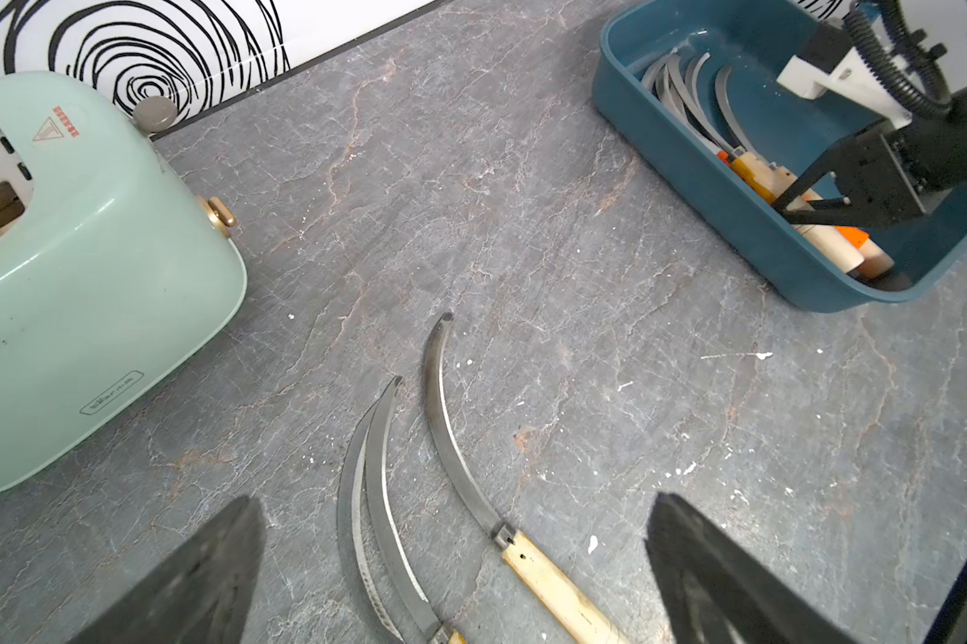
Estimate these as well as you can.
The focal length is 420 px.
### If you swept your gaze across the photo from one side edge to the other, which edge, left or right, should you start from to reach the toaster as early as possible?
Left.

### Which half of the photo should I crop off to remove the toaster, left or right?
Left.

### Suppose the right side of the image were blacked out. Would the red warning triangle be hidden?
No.

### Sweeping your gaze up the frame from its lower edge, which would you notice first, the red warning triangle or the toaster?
The toaster.

